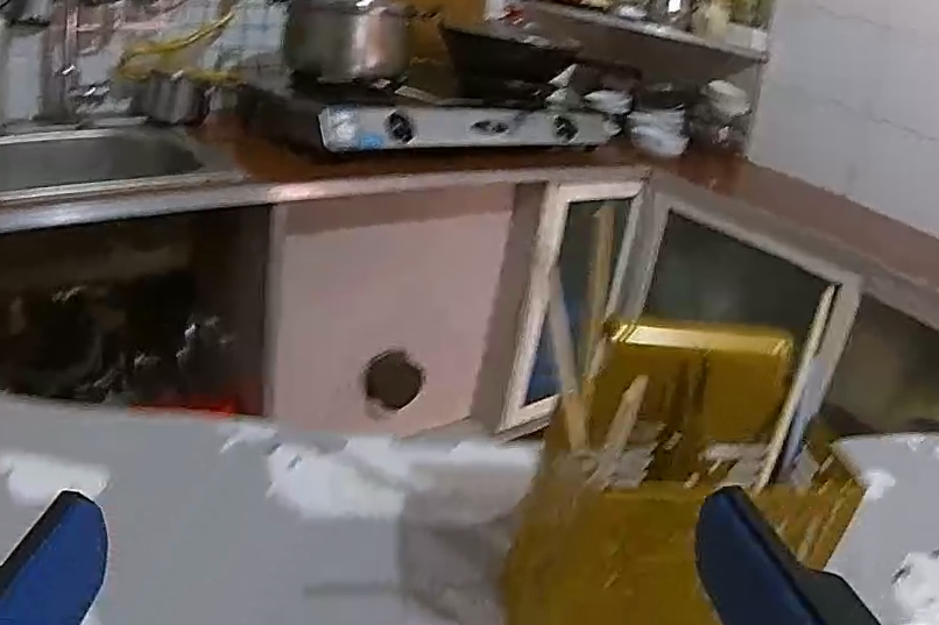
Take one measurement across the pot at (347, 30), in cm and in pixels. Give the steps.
Actual size ≈ 24.4 cm
Edge pixels: (283, 47), (414, 13)
Apparent size = sqrt((414 - 283)^2 + (47 - 13)^2) = 135 px
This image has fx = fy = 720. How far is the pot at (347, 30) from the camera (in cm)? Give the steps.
Distance = focal length * actual size / apparent size = 720 * 24.4 / 135 = 130.1 cm
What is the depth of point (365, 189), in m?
1.10
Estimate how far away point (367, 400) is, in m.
1.39
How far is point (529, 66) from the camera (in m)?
1.45
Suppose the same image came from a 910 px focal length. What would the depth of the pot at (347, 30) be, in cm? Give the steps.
Distance = focal length * actual size / apparent size = 910 * 24.4 / 135 = 164.5 cm
